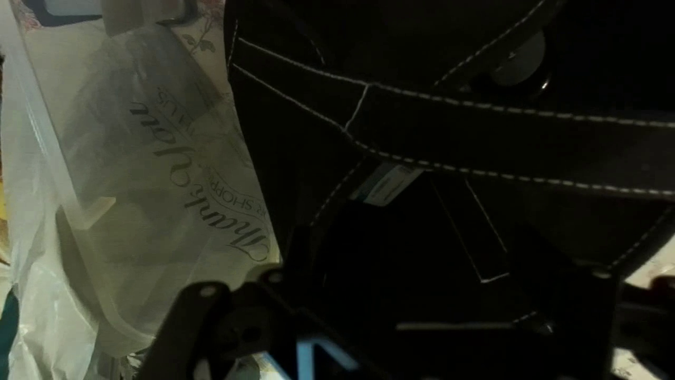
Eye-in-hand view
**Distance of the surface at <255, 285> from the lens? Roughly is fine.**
5 in.

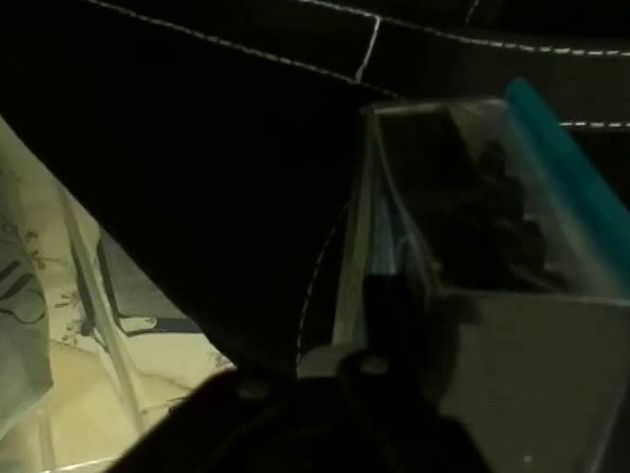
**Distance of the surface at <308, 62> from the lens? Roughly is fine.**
13 in.

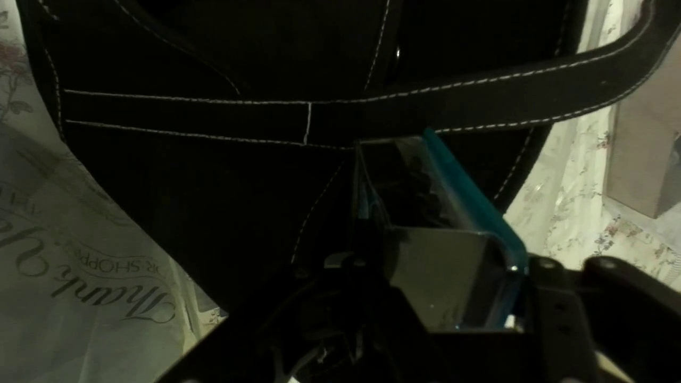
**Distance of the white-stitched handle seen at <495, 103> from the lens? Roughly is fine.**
7 in.

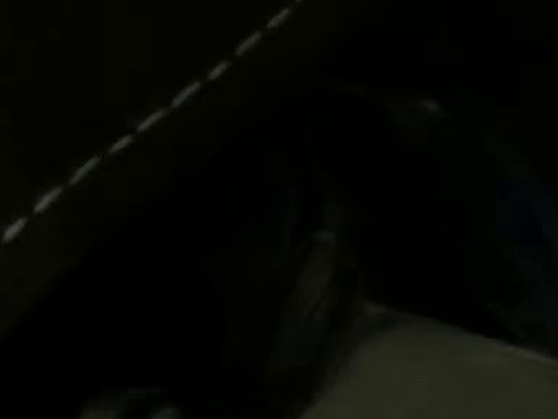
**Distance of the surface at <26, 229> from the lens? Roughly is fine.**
6 in.

